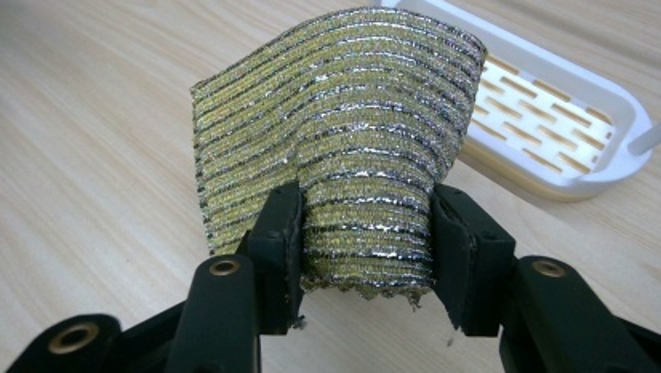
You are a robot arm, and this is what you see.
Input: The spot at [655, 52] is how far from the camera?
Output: Roughly 219 mm
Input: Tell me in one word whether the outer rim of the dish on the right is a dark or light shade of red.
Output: White
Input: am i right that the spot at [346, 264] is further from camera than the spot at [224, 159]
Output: No
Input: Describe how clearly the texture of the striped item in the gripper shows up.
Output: Its texture shows up clearly, with bright glints on the shiny stripes.
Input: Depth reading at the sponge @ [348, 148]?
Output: Roughly 90 mm
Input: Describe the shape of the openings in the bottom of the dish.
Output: They are narrow, elongated slots.
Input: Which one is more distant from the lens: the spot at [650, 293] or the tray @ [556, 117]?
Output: The tray @ [556, 117]
